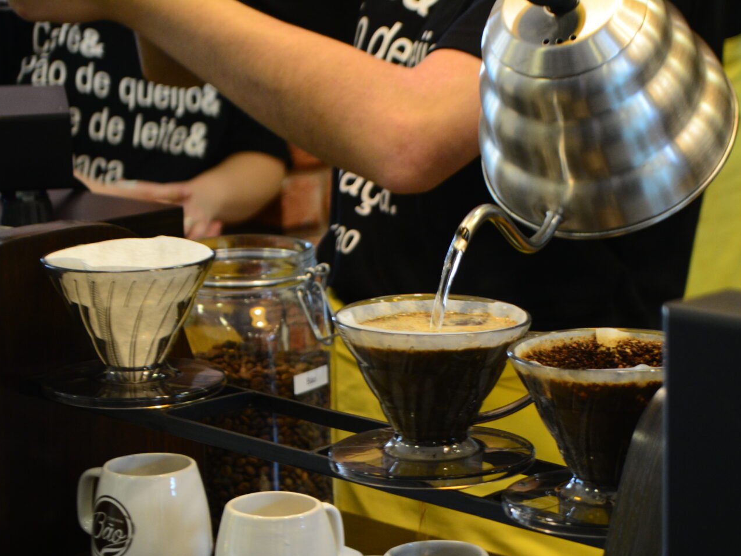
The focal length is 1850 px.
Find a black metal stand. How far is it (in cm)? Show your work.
Location: (304, 457)
Edges: (103, 413), (603, 542)
Apparent size = sqrt((603 - 103)^2 + (542 - 413)^2) = 516 px
Actual size ≈ 34.2 cm
Distance = focal length * actual size / apparent size = 1850 * 34.2 / 516 = 122.6 cm
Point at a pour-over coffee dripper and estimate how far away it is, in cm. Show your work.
Location: (431, 395)
Edges: (428, 294), (435, 486)
Apparent size = sqrt((435 - 428)^2 + (486 - 294)^2) = 192 px
Actual size ≈ 11.6 cm
Distance = focal length * actual size / apparent size = 1850 * 11.6 / 192 = 111.8 cm
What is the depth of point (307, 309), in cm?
151.5
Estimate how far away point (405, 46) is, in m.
1.709
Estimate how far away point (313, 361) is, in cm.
152.9
